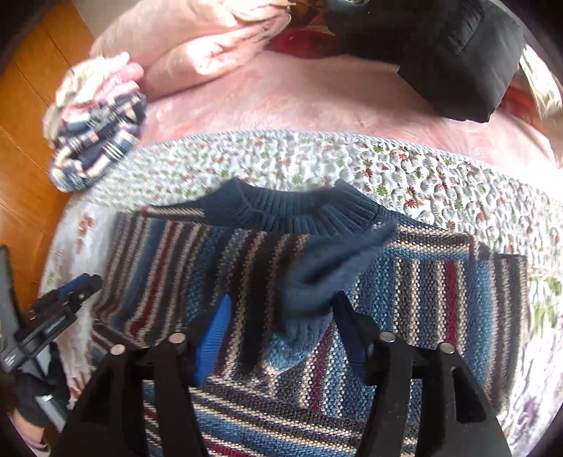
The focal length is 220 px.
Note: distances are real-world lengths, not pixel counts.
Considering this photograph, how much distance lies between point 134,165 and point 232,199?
296 mm

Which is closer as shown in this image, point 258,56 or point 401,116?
point 401,116

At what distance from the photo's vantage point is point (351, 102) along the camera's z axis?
0.30 metres

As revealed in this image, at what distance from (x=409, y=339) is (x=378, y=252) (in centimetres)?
7.9

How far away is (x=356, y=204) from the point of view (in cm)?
20.1

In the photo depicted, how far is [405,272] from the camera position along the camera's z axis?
15.9 centimetres

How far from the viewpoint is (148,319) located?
19.6 centimetres

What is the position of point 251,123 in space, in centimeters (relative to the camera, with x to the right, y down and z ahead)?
(-5.0, -19.0, 31.7)

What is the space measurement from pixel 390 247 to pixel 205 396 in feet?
0.74

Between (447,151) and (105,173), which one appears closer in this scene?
(447,151)

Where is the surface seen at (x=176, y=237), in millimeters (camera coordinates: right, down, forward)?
(-120, -2, 226)

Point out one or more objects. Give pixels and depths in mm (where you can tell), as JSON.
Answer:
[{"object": "blue cuff", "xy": [317, 281]}, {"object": "pink blanket", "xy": [317, 102], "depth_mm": 312}]

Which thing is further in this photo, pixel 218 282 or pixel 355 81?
pixel 355 81

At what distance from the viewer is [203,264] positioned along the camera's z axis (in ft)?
0.65

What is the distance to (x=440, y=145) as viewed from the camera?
224 mm

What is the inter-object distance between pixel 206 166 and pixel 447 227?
12.56 inches

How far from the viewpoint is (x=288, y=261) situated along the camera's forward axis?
178 mm

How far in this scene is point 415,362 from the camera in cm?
6.1
